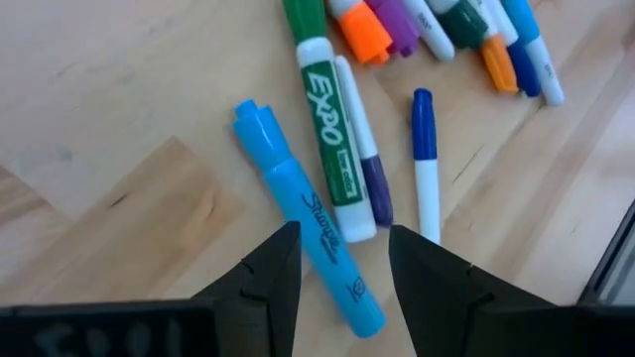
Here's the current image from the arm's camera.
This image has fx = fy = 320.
To avoid the blue plastic marker near column 256, row 128, the gripper should sidestep right.
The side of the image the blue plastic marker near column 256, row 128 must move toward to reach the green-capped white marker near column 353, row 233 is the right.
The answer for where the green-capped white marker near column 353, row 233 is vertically in the image relative to the blue plastic marker near column 256, row 128 is down.
